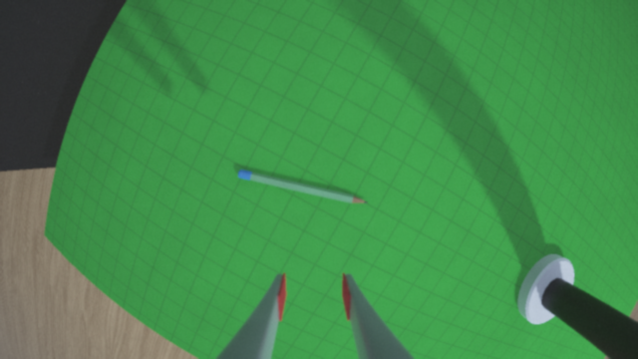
**Question:** Is the camera more than 56 cm away from point [202, 205]? Yes or no?
**Answer:** No

**Question:** Is the camera more than 13 cm away from the pencil @ [299, 186]? Yes or no?
**Answer:** Yes

**Question:** Is the camera more than 20 cm away from point [473, 48]? Yes or no?
**Answer:** Yes

**Question:** Is the camera more than 38 cm away from point [123, 26]? Yes or no?
**Answer:** No

**Question:** Is the camera more than 42 cm away from point [243, 212]? Yes or no?
**Answer:** No

**Question:** Is the camera more than 10 cm away from point [255, 4]? Yes or no?
**Answer:** Yes

**Question:** Depth estimate for point [528, 182], please. Answer in a sentence.
**Answer:** The camera is separated from point [528, 182] by 24.6 cm.

